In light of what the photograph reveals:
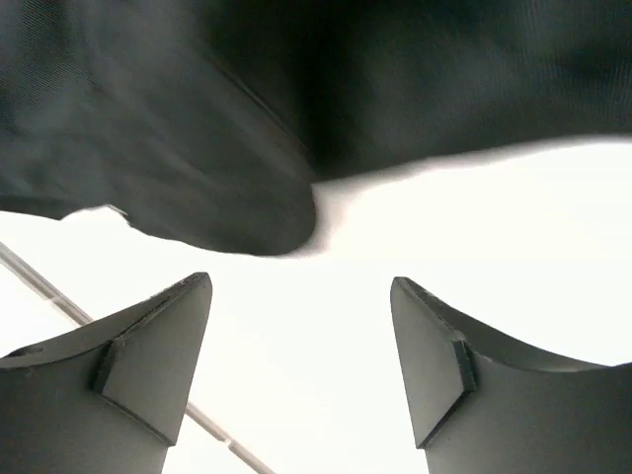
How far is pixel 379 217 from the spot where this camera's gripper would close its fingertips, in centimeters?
4.5

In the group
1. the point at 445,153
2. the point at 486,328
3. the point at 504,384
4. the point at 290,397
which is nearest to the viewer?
the point at 504,384

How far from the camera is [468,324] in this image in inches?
3.79

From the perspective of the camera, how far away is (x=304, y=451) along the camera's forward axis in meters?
0.246

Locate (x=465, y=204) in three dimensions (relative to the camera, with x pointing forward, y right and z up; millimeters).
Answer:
(146, 56, 14)

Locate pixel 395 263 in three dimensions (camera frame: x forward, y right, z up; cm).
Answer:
(16.8, 3.4, -0.9)

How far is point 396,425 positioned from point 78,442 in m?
0.166

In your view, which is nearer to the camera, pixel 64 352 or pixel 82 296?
pixel 64 352

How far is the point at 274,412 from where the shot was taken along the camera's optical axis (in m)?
0.247

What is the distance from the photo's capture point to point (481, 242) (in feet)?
0.485

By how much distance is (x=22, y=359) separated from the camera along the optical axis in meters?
0.068

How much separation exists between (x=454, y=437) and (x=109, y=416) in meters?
0.074

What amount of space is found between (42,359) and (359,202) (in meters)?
0.125

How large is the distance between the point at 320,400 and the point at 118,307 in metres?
0.174

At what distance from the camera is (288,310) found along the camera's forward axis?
0.209 meters

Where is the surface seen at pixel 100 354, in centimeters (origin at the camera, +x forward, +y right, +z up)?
(7.6, -4.3, -2.2)

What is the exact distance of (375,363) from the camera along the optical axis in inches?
7.60

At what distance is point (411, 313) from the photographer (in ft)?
0.396

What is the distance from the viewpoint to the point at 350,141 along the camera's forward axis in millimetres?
150

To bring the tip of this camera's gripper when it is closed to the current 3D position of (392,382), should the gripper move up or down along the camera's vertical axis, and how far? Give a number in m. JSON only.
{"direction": "down", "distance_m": 0.053}

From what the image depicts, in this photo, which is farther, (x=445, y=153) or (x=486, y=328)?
(x=445, y=153)

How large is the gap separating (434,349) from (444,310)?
13 millimetres

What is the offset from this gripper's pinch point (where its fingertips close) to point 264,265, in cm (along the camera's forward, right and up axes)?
(5.7, -2.1, 0.5)

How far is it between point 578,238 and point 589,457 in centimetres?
10.4

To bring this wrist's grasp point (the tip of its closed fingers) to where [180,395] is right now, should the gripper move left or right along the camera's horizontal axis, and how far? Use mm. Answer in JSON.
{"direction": "left", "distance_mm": 36}

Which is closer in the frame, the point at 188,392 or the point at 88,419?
the point at 88,419

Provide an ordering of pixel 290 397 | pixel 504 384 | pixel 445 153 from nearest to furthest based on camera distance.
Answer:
pixel 504 384
pixel 445 153
pixel 290 397
